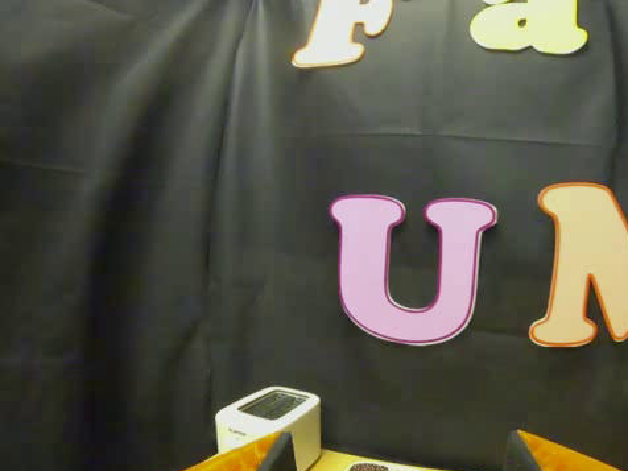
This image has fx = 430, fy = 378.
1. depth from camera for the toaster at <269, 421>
About 61.5 centimetres.
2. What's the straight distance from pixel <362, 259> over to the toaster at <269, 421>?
About 36.7 centimetres.
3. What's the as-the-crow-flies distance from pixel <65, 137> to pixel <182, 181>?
About 29.9 centimetres.
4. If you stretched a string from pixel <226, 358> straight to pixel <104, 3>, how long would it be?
About 90.8 centimetres.
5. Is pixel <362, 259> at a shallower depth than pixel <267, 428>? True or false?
False.
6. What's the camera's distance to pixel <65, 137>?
About 66.9 centimetres.
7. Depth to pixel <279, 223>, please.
About 86.5 centimetres.
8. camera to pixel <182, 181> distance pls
About 89.7 centimetres.
